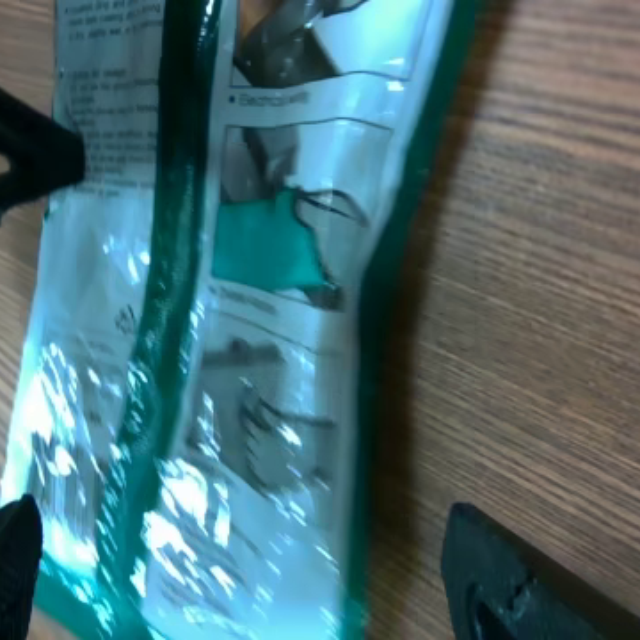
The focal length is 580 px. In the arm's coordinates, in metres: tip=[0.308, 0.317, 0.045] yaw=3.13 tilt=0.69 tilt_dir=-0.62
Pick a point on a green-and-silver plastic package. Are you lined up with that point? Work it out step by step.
Green-and-silver plastic package: at (256, 107)
Spot straight below the gripper: (349, 462)
Gap right in the picture ≈ -0.024 m
Gap up in the picture ≈ 0.083 m
Picture right, in the arm's axes = (cos(yaw), sin(yaw)) = (cos(3.13), sin(3.13)) = (-1.000, 0.012)
Picture up, in the arm's axes = (-sin(yaw), cos(yaw)) = (-0.012, -1.000)
Move = gap right · picture right + gap up · picture up = -0.024 · (-1.000, 0.012) + 0.083 · (-0.012, -1.000) = (0.023, -0.083) m
New position = tip + move = (0.308, 0.317) + (0.023, -0.083) = (0.331, 0.234) m
Distance to move = √(0.023² + (-0.083)²) = 0.086 m
Lined up (within 0.02 m)? 0.086 ≥ 0.02, so no
